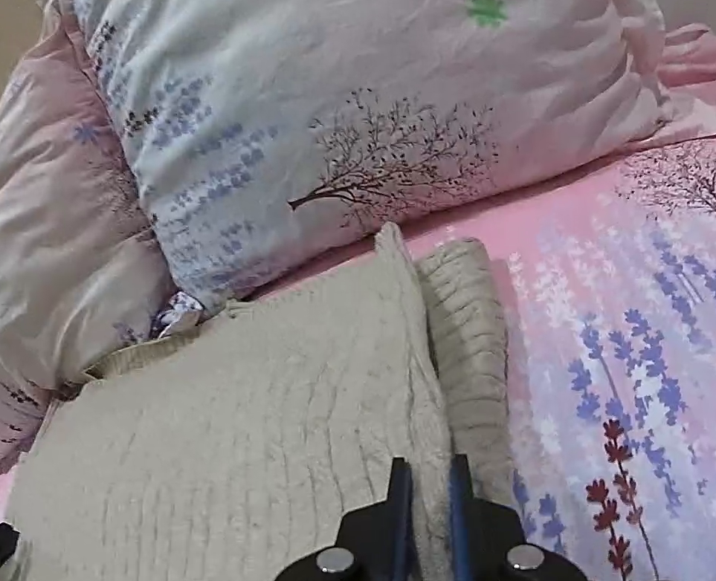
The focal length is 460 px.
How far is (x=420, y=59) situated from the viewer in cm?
24.5

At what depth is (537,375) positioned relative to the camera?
0.610ft

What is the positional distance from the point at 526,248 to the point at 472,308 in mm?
70

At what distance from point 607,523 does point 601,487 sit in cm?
1.4

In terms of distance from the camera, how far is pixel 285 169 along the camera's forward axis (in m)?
0.29

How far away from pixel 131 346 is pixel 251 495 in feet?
0.83

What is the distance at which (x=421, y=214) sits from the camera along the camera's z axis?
314 mm

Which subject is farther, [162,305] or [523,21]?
[162,305]

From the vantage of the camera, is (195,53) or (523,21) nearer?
(523,21)

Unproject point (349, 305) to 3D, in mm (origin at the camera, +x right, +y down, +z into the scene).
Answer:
(-5, 9, 264)

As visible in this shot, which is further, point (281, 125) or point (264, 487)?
point (281, 125)

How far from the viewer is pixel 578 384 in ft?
0.56

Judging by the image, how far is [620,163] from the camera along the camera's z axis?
0.894 feet

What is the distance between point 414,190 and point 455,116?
5.6 cm

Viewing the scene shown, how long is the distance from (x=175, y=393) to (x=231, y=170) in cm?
15.4

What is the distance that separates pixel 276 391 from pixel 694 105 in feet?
1.23

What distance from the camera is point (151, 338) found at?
0.39 m

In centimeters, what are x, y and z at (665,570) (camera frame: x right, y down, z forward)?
(9.4, 8.5, 9.9)

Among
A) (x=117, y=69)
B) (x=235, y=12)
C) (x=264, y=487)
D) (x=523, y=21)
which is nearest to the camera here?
(x=264, y=487)

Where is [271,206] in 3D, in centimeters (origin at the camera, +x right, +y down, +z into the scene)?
(-5.9, -5.8, 30.7)

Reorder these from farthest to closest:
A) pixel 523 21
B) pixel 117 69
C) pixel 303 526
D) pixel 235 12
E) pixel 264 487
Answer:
1. pixel 117 69
2. pixel 235 12
3. pixel 523 21
4. pixel 264 487
5. pixel 303 526

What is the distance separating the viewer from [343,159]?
11.12 inches

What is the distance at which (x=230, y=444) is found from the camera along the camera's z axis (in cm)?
21.7
